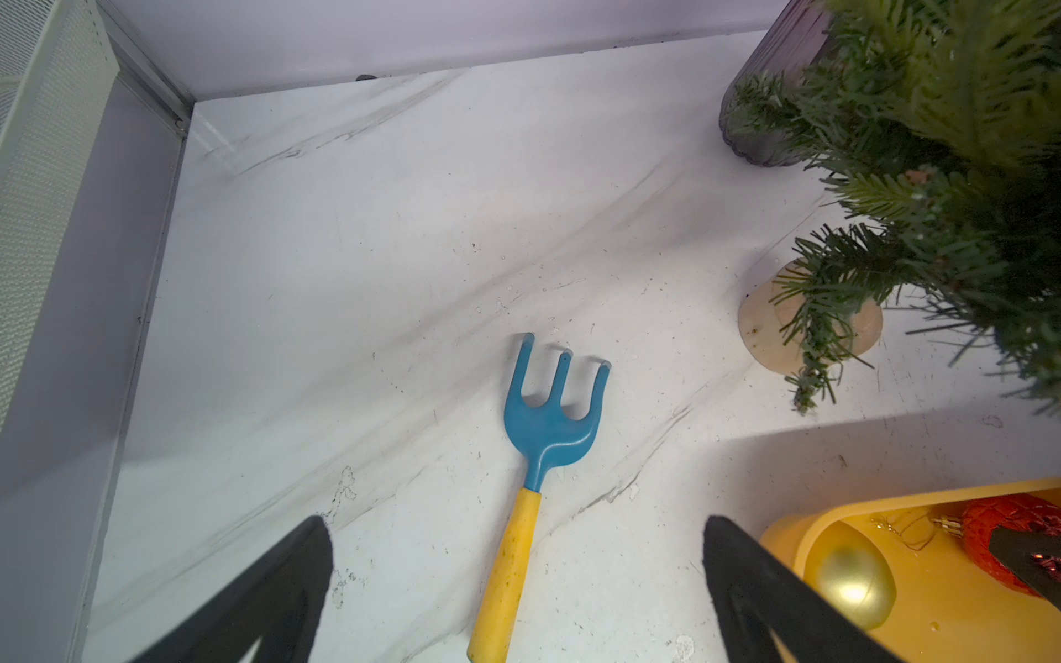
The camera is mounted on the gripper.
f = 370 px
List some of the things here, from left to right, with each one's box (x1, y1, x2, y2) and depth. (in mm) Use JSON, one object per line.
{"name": "blue yellow garden fork", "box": [467, 333, 610, 663], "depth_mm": 275}
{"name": "gray ribbed vase", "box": [719, 0, 831, 166], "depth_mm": 289}
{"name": "gold ball ornament", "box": [803, 522, 896, 630], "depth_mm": 222}

